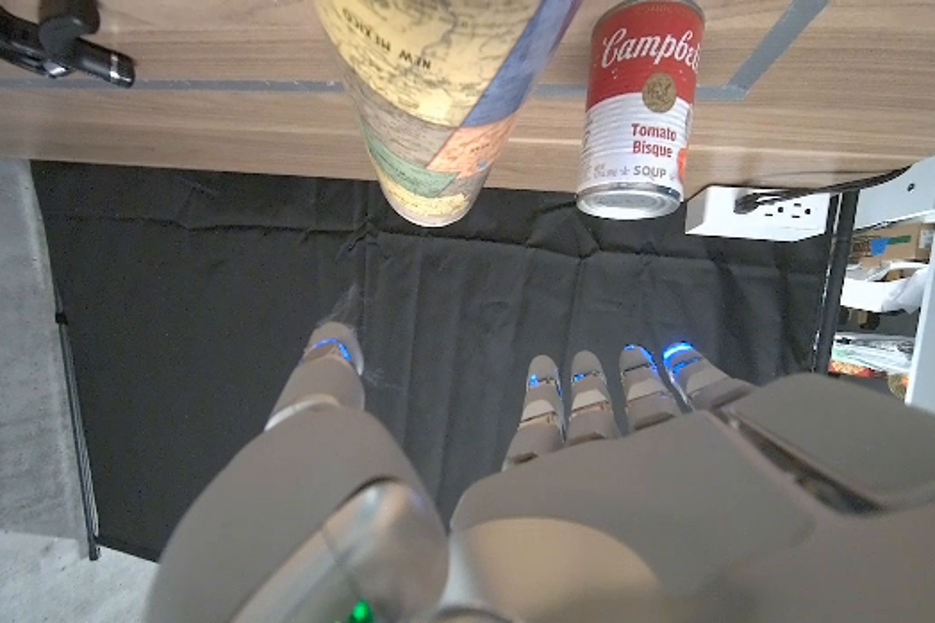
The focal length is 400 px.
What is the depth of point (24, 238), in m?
0.880
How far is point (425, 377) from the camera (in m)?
0.772
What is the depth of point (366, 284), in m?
0.761
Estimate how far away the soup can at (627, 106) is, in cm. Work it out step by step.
Physical span ~ 6.1 cm
Edge pixels: (588, 102), (692, 115)
Apparent span = sqrt((692 - 588)**2 + (115 - 102)**2) = 105 px
Distance = focal length * physical span / apparent span = 400 * 6.1 / 105 = 23.2 cm
